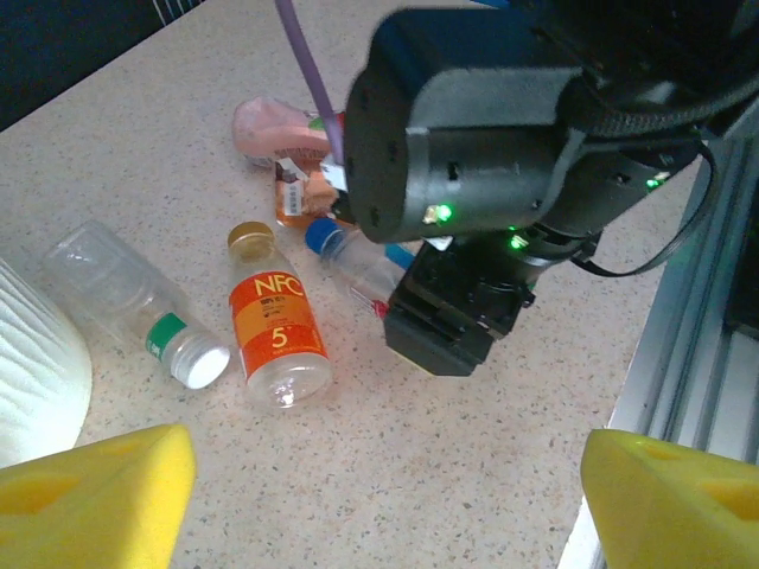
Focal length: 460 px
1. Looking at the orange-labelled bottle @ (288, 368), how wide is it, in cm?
5.3 centimeters
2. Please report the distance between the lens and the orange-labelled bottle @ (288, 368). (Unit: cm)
29.2 centimeters
